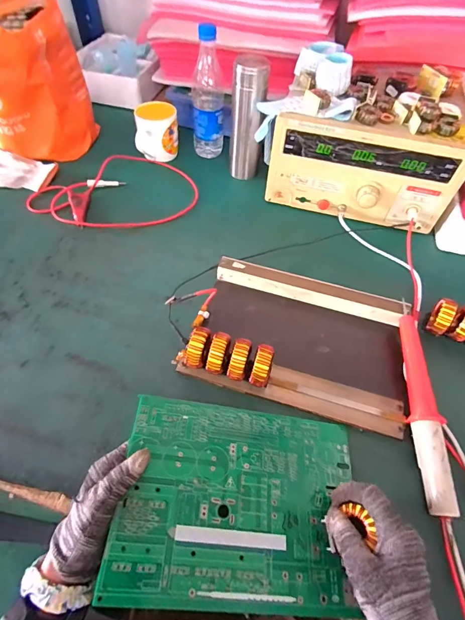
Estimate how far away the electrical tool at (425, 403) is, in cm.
43.7
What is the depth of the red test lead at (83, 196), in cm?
66.2
